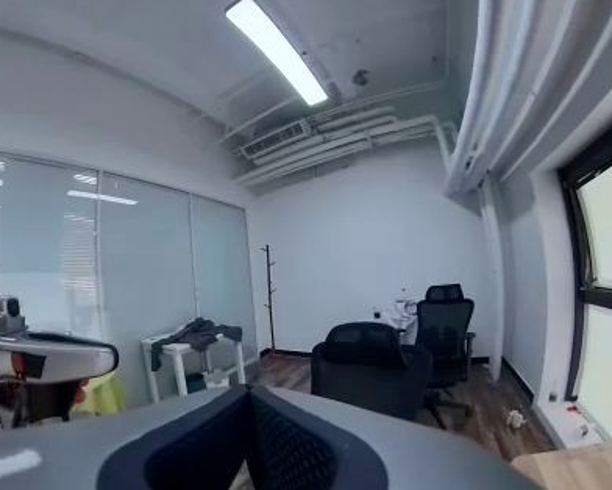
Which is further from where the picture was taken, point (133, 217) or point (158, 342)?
point (133, 217)

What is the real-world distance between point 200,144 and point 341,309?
2.85 metres

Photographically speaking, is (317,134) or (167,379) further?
(317,134)

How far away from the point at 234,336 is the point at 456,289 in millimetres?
2097

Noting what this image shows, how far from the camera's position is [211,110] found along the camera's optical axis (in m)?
2.46

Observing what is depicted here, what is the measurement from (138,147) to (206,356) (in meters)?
2.41

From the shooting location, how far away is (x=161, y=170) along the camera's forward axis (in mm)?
2216

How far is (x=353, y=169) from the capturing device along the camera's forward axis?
10.417ft

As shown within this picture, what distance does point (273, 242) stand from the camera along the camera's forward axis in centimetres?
352.7

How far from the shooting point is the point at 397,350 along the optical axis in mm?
830

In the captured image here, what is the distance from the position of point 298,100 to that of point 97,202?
2.52 m

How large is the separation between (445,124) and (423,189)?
774 mm

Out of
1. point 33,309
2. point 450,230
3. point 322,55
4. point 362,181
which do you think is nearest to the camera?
point 33,309

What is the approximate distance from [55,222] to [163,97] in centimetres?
195.8

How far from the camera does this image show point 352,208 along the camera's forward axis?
3.13 m

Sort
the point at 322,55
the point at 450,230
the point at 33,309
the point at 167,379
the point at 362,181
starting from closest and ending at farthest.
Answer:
1. the point at 33,309
2. the point at 167,379
3. the point at 322,55
4. the point at 450,230
5. the point at 362,181

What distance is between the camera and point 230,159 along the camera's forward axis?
10.889 ft

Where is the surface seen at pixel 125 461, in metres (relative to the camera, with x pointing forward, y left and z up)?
(0.034, 0.043, -0.055)

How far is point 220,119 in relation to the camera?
274.6cm

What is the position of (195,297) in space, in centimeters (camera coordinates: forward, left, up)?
(240.6, 122.5, -58.3)

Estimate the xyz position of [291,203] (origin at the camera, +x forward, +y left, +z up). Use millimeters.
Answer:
(3500, 209, 615)

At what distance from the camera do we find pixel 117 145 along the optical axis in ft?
5.77
